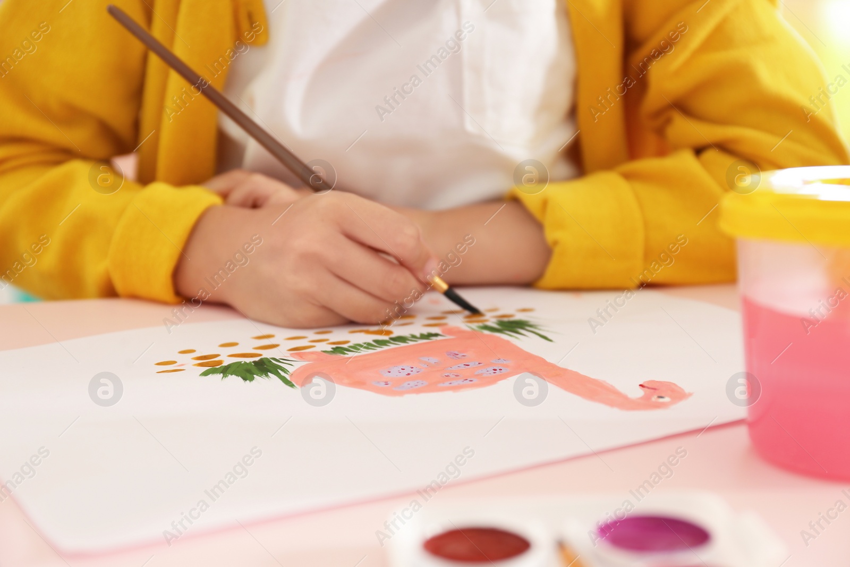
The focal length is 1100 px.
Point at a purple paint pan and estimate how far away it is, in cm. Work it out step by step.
Position in the image: (653, 535)
Opposite edges: (598, 533), (711, 536)
Apparent size = sqrt((711 - 598)^2 + (536 - 533)^2) = 113 px
True size: about 2.7 cm
Depth = focal length * true size / apparent size = 1100 * 2.7 / 113 = 26.3 cm
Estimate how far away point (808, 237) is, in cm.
28.4
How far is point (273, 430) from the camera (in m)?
0.33
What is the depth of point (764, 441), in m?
0.31
